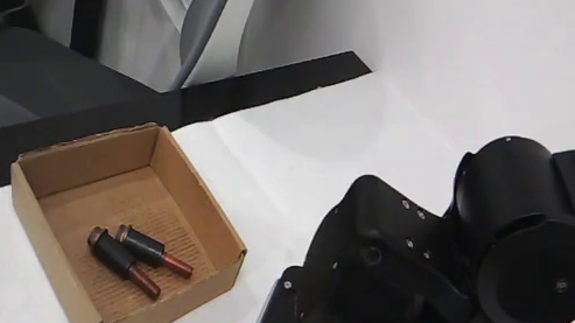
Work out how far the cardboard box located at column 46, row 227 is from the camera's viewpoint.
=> I'd say 409 mm.
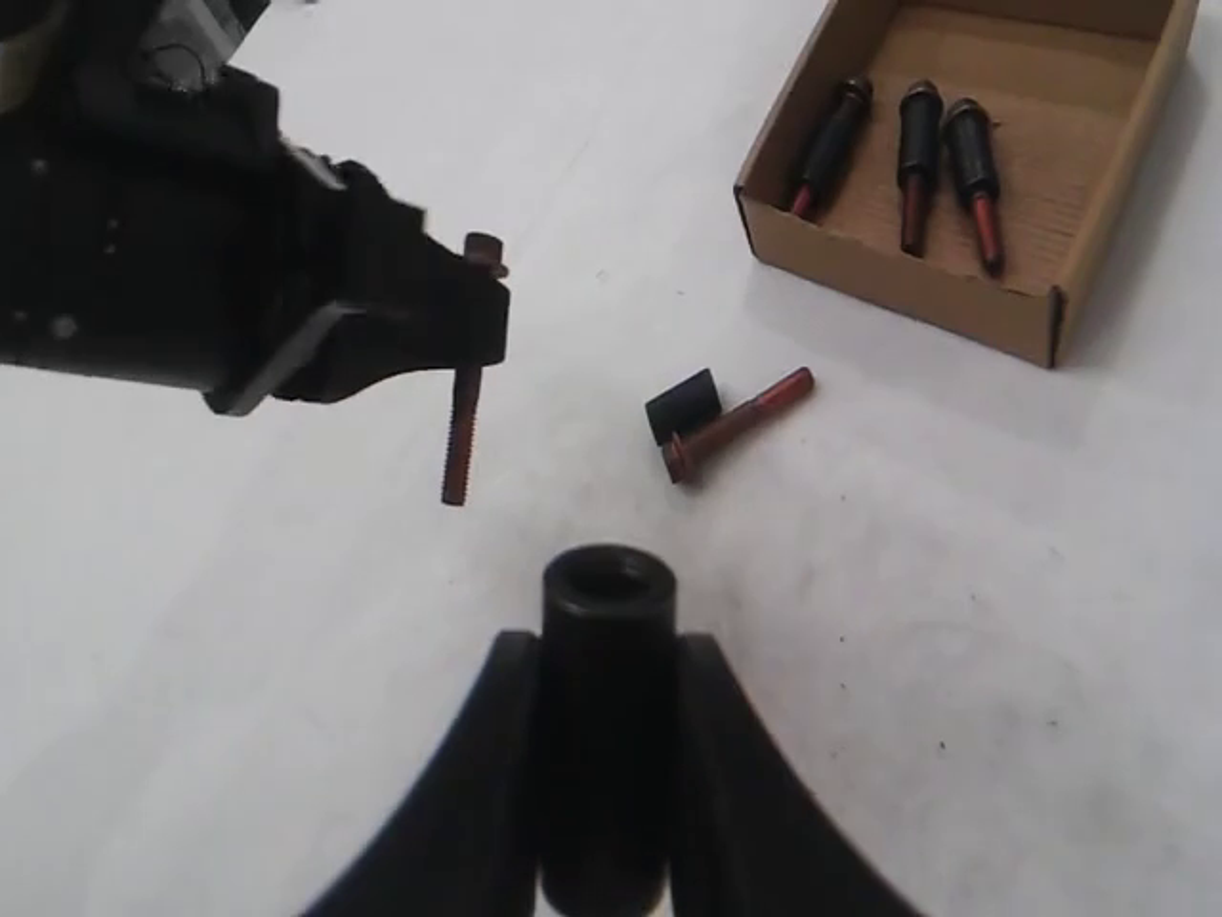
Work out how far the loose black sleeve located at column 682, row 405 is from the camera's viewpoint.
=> I'd say 371 mm.
